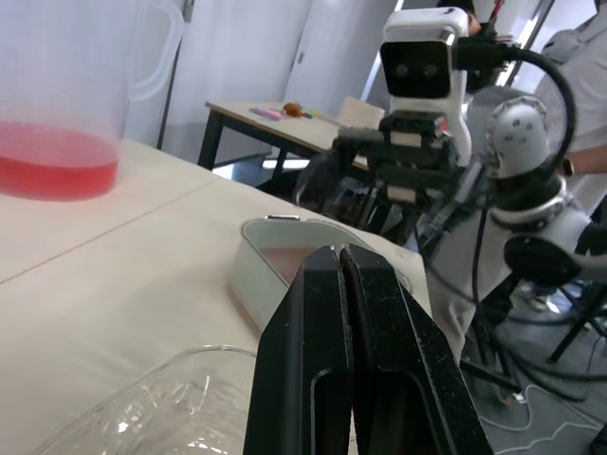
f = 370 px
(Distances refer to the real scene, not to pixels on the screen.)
What is the Euclidean distance between pixel (x=121, y=191) and pixel (x=432, y=70)? Answer in a sentence. They're about 44.7 centimeters apart.
20 centimeters: is pixel (x=570, y=210) farther than that from the camera? Yes or no? Yes
How far is pixel (x=552, y=52) beyond pixel (x=259, y=236) as seen from the camera? Tell me briefly. Just about 58.0 centimeters.
How far apart are pixel (x=517, y=115) and pixel (x=259, y=236) in real space, point to point? Tell me briefly. About 26.1 centimeters apart.
I'm wondering how far pixel (x=570, y=210) is from pixel (x=432, y=23). Answer in a sentence. I get 23.9 centimeters.
What depth does the camera see pixel (x=517, y=115) at? Tell me briefly. Around 28.8 centimeters.
